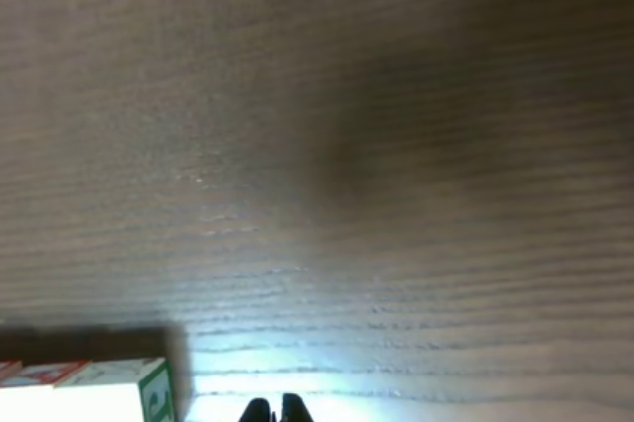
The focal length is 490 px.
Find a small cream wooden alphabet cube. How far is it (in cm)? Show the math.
Pixel: (114, 398)
Endpoints: (61, 419), (174, 413)
Size in pixels = sqrt((174 - 61)^2 + (419 - 413)^2) = 113 px
Actual size: about 3.9 cm
Distance from the camera = focal length * actual size / size in pixels = 490 * 3.9 / 113 = 16.9 cm
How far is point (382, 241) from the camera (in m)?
0.171
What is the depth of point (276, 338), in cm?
18.0
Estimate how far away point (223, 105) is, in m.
0.175
